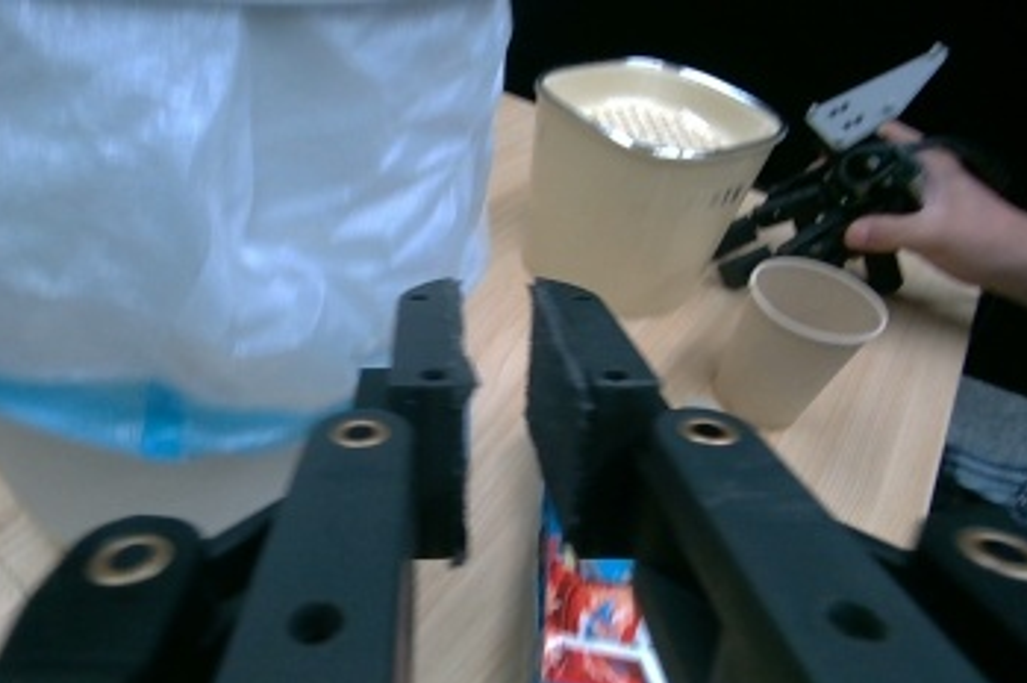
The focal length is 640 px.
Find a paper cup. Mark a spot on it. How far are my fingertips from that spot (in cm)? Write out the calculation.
Where the fingertips would meet: at (507, 365), depth ≈ 11.2 cm
Paper cup: at (787, 366), depth ≈ 35.4 cm
Ahead = object depth − fingertip depth = 35.4 − 11.2 = 24.2 cm
Right of the fingertips ≈ 17.8 cm
Down from the fingertips ≈ 0.5 cm
Total distance = √(ahead² + right² + down²) = √(24.2² + 17.8² + 0.5²) = 30.0 cm
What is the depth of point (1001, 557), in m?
0.06
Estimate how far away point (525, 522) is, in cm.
32.2
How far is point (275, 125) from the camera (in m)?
0.14
